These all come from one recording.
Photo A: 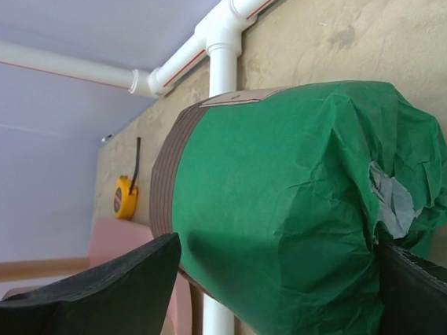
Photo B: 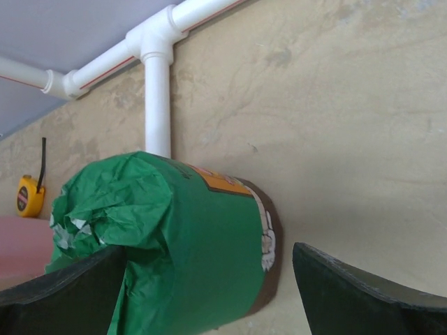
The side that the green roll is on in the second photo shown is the left.
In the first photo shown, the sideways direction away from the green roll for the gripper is left.
